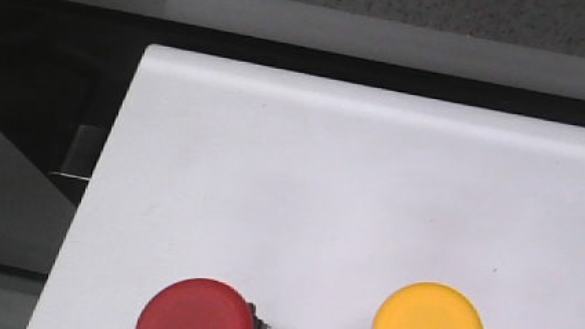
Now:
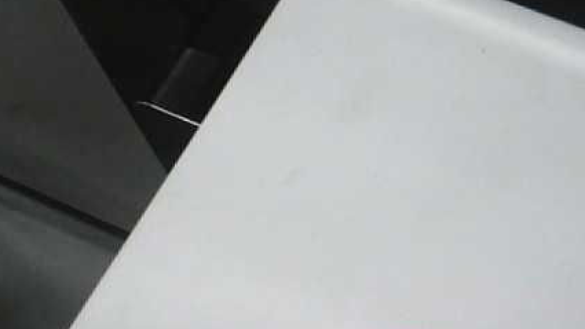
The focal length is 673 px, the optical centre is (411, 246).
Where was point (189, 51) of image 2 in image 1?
[82, 127]
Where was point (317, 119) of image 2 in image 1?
[161, 170]
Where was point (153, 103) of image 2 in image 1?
[62, 172]
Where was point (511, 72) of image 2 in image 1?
[285, 116]
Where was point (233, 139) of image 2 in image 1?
[109, 194]
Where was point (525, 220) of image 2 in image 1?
[302, 210]
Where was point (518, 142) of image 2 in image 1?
[294, 161]
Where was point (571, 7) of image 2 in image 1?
[319, 66]
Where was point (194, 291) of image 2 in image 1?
[100, 292]
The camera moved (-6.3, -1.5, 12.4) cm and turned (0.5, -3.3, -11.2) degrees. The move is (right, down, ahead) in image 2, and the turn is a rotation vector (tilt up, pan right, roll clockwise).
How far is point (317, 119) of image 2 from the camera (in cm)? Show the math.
Match in image 1: (161, 170)
Lens distortion: small
Without the rotation = (161, 170) rotated by (-0.5, 3.3, 11.2) degrees = (223, 135)
Shift in x = 223 − 317 = -94 px
Pixels from centre = 223 − 411 = -188 px
Depth = (focal length × move right − pixels from centre × move ahead) ÷ shift = (673 × (-6.3) − (-188) × 12.4) ÷ (-94) = (-4239.9 − (-2331.2)) ÷ (-94) = -1908.7 ÷ (-94) = 20.3 cm
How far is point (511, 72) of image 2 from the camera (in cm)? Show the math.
Match in image 1: (285, 116)
Lens distortion: small
Without the rotation = (285, 116) rotated by (-0.5, 3.3, 11.2) degrees = (351, 105)
Shift in x = 351 − 511 = -160 px
Pixels from centre = 351 − 411 = -60 px
Depth = (focal length × move right − pixels from centre × move ahead) ÷ shift = (673 × (-6.3) − (-60) × 12.4) ÷ (-160) = (-4239.9 − (-744)) ÷ (-160) = -3495.9 ÷ (-160) = 21.8 cm
